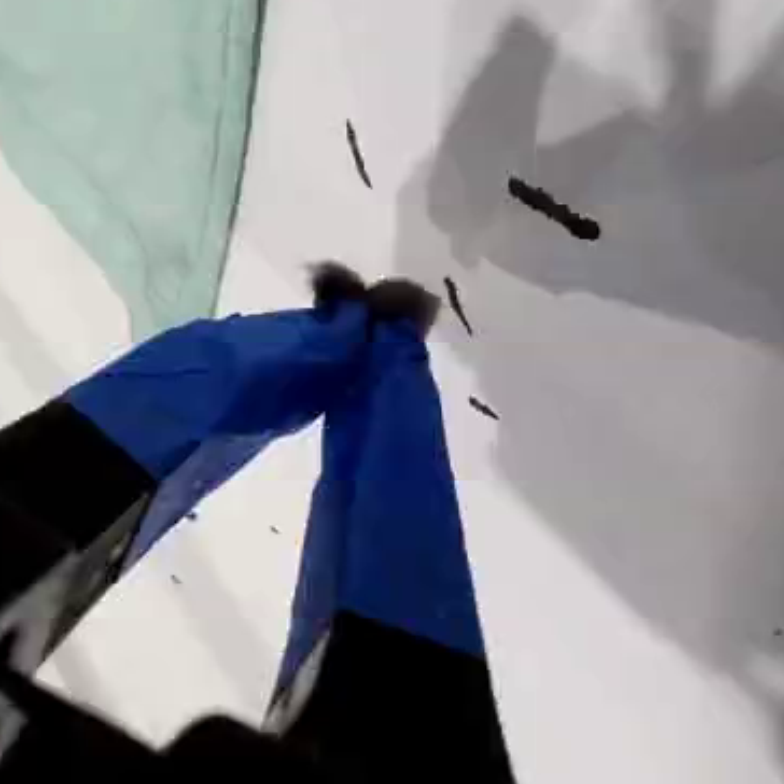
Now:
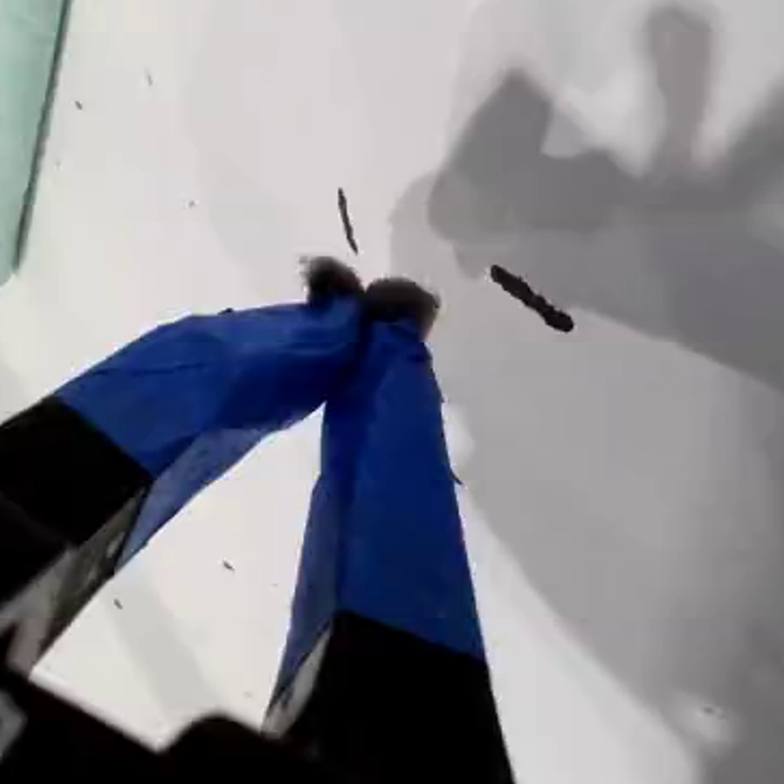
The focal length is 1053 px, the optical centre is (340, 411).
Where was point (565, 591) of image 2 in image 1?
[614, 539]
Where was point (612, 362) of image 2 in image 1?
[643, 290]
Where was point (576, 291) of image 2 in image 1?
[600, 208]
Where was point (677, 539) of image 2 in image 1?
[727, 473]
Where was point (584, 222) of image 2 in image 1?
[601, 142]
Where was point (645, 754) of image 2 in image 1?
[712, 705]
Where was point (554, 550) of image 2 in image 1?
[600, 496]
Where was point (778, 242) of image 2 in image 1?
out of view
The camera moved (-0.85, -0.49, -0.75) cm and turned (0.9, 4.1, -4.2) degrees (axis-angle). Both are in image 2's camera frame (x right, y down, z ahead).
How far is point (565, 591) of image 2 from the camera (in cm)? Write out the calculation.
In image 1: (614, 539)
Lens distortion: small
Corrected for the turn = (614, 539) rotated by (-0.9, -4.1, 4.2) degrees = (525, 570)
Shift in x = 525 - 565 = -40 px
Pixels from centre = 525 - 340 = 185 px
Depth = (focal length × move right - pixels from centre × move ahead) / shift = (1053 × (-0.85) - 185 × (-0.75)) / (-40) = (-895.05 - (-138.75)) / (-40) = -756.3 / (-40) = 18.9 cm
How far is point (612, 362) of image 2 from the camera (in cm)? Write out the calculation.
In image 1: (643, 290)
Lens distortion: small
Corrected for the turn = (643, 290) rotated by (-0.9, -4.1, 4.2) degrees = (570, 328)
Shift in x = 570 - 612 = -42 px
Pixels from centre = 570 - 340 = 230 px
Depth = (focal length × move right - pixels from centre × move ahead) / shift = (1053 × (-0.85) - 230 × (-0.75)) / (-42) = (-895.05 - (-172.5)) / (-42) = -722.55 / (-42) = 17.2 cm
